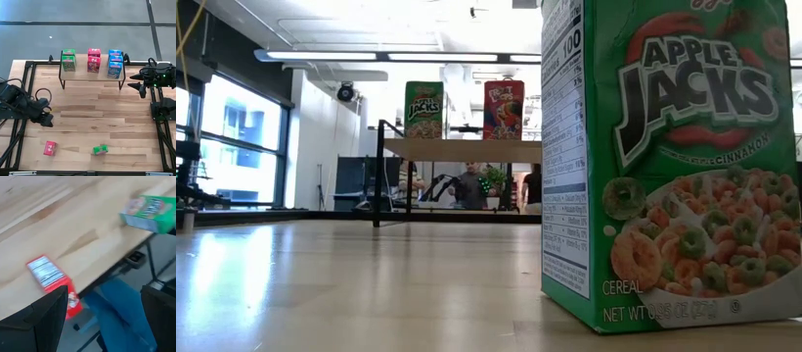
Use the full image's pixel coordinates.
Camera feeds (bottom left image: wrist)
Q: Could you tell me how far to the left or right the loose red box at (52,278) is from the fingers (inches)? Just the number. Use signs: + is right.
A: -2.9
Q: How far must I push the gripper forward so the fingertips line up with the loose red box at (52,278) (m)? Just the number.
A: 0.133
